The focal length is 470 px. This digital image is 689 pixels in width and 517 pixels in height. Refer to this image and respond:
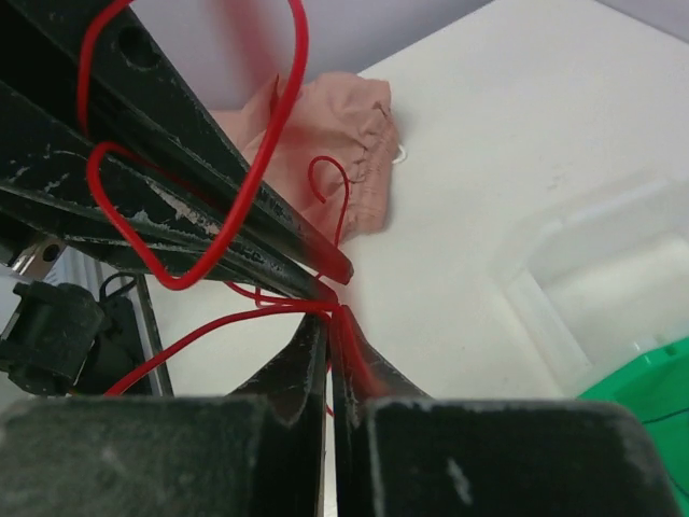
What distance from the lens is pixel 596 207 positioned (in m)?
0.378

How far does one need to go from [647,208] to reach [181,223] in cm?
40.3

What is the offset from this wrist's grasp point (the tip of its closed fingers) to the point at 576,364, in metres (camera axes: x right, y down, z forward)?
(0.178, 0.062, 0.199)

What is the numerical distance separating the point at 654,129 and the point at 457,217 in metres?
0.228

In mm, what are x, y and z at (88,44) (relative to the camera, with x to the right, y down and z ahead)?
(-52, -43, 92)

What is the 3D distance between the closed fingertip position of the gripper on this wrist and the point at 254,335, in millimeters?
350

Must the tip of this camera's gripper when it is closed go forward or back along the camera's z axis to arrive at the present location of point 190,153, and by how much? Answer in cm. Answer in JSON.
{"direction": "back", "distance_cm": 4.1}

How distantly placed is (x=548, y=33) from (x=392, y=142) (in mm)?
279

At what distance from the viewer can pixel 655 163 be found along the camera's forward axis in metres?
0.476

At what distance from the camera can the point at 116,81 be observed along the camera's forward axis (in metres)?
0.097

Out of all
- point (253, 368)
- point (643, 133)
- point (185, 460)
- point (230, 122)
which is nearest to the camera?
point (185, 460)

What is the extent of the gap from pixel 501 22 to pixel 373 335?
19.91 inches

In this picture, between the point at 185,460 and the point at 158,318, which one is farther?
the point at 158,318

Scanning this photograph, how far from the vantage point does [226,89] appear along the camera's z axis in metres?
0.653

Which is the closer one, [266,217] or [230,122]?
[266,217]

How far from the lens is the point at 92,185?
9.7 centimetres

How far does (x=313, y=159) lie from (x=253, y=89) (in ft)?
0.734

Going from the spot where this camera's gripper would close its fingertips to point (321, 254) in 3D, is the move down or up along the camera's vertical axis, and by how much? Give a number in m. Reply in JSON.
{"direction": "up", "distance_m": 0.018}

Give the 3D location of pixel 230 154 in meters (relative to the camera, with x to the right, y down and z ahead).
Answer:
(-0.028, -0.026, 0.114)

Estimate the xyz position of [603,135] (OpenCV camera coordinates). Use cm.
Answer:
(28.3, -13.5, 51.2)

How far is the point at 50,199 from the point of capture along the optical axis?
0.094 meters

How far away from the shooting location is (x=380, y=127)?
1.802 feet

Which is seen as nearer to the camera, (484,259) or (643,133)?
(484,259)

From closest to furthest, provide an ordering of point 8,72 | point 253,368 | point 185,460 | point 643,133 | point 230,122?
point 185,460 < point 8,72 < point 253,368 < point 643,133 < point 230,122

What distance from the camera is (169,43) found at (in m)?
0.578

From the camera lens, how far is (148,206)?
10.5 cm

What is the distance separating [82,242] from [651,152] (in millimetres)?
537
